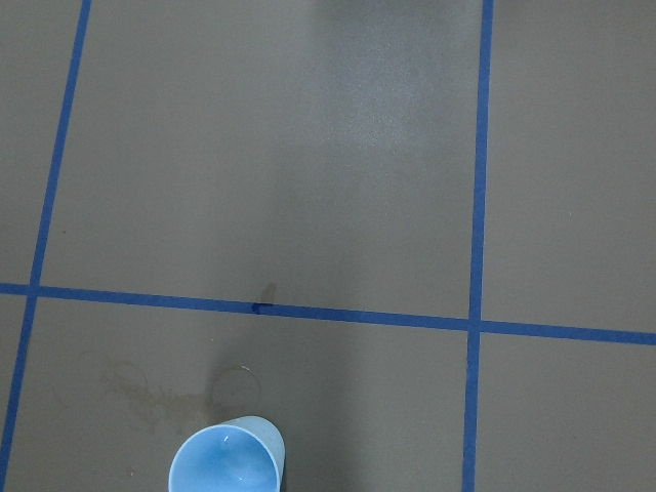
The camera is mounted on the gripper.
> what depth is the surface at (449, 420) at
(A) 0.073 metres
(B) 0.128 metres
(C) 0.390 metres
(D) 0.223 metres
C
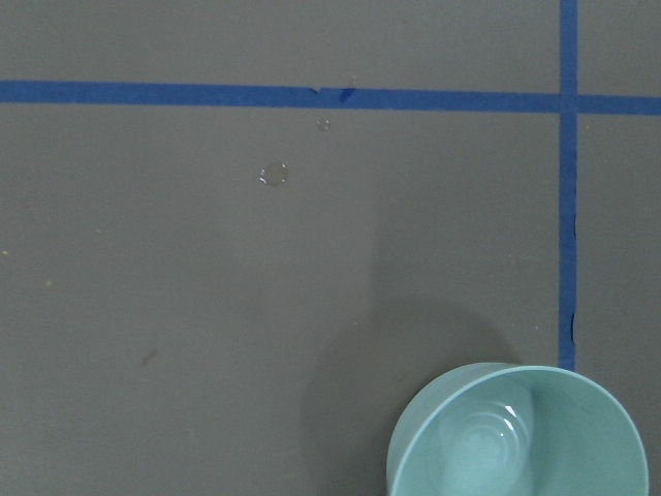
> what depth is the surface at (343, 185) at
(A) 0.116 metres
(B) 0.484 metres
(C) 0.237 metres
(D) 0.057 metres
C
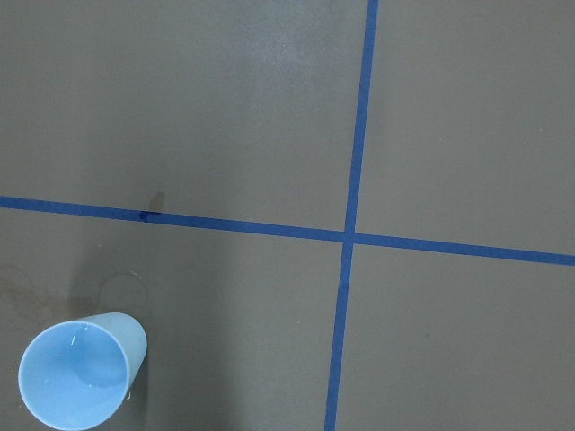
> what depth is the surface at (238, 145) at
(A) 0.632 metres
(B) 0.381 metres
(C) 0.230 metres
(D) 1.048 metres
B
